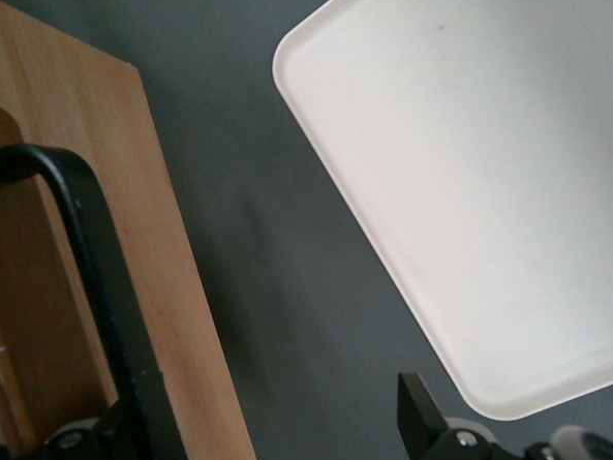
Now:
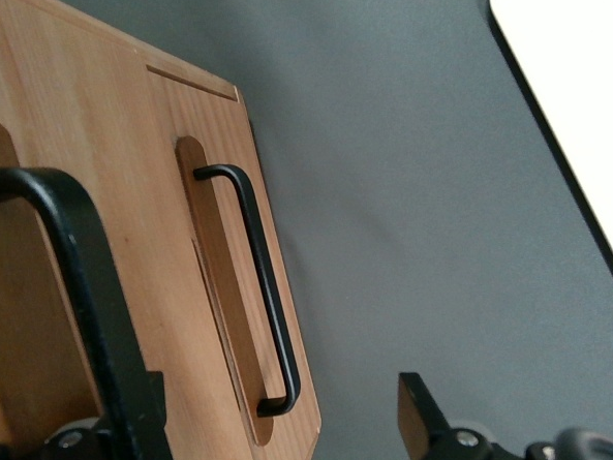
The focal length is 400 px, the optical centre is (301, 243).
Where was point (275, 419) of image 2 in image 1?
hidden
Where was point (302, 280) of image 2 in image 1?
hidden
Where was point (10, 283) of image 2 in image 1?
moved
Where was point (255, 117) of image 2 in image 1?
hidden
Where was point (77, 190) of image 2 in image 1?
on the gripper
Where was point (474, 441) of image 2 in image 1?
on the gripper
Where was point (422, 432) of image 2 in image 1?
on the gripper
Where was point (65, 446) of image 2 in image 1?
on the gripper
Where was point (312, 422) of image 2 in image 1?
hidden
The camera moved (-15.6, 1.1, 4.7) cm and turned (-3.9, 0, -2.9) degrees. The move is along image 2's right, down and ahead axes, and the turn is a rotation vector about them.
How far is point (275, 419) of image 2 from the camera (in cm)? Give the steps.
Same point in image 1: hidden, so can't triangulate
Depth ≈ 29.5 cm
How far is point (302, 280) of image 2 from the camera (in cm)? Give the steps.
Same point in image 1: hidden, so can't triangulate
Depth ≈ 38.7 cm
